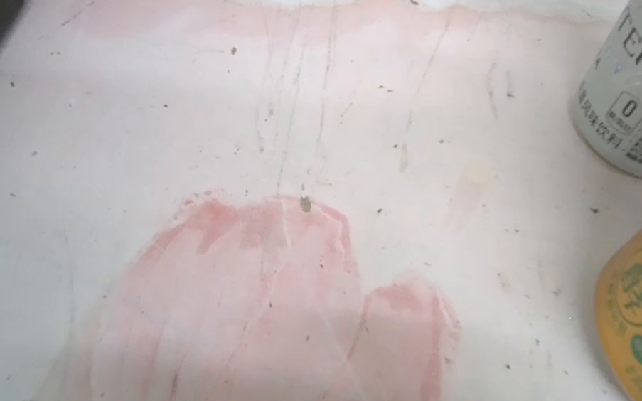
Operator: how far away is the surface at x=169, y=297 from the camera in this shot
Robot: 15.9 cm
Operator: The surface at x=474, y=175 — depth?
Robot: 18.7 cm
Operator: How far back from the lens is the surface at x=515, y=167?
Robot: 19.0 cm
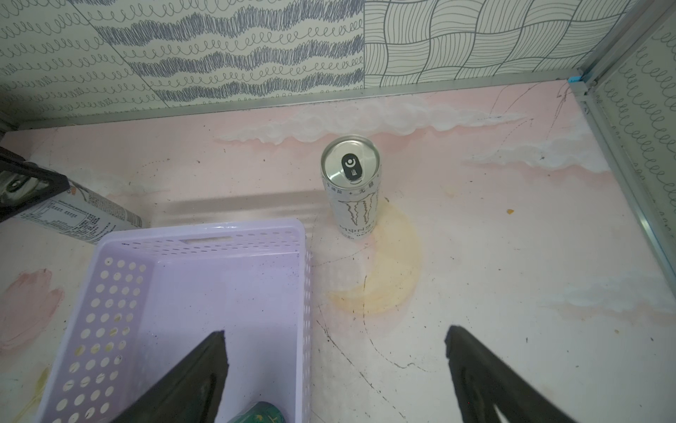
Operator: how far away is the surface at x=121, y=361 from the camera in this shot
Robot: 29.3 cm
Operator: The surface at x=133, y=189 — depth?
Robot: 41.4 cm
Operator: How far back from the lens is the surface at x=233, y=91?
Robot: 46.9 cm
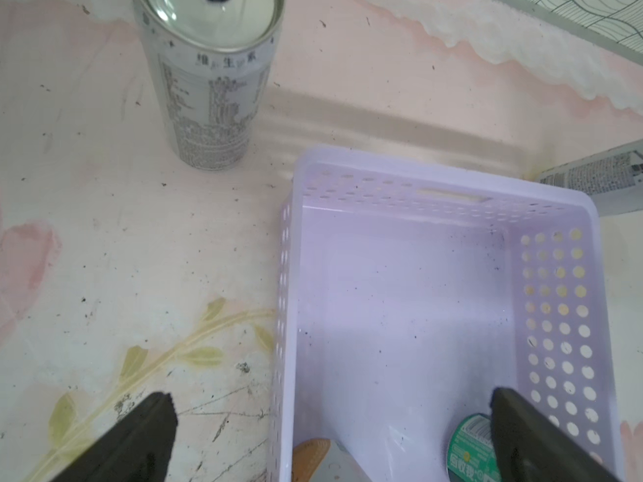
Operator: how far away is the surface at x=493, y=41 from the camera in this shot
Robot: 36.5 cm
Operator: The surface at x=489, y=147 — depth?
Robot: 34.6 cm
Operator: How far back from the lens is the surface at x=410, y=109?
Robot: 31.8 cm
